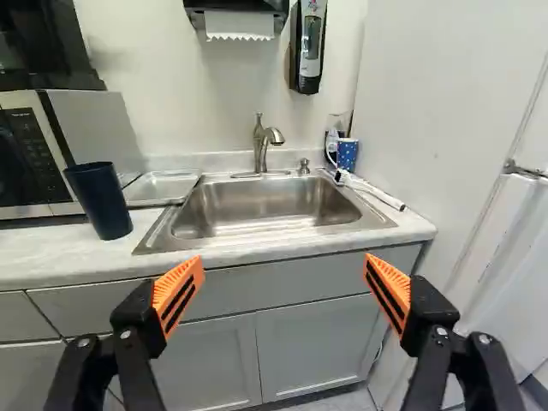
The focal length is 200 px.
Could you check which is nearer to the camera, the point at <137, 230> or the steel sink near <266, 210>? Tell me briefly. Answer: Should be the point at <137, 230>.
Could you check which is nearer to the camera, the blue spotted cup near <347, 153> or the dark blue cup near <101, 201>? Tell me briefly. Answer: Should be the dark blue cup.
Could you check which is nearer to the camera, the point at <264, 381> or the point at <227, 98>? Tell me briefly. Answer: Should be the point at <264, 381>.
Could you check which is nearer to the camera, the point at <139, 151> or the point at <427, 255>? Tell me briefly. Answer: Should be the point at <427, 255>.
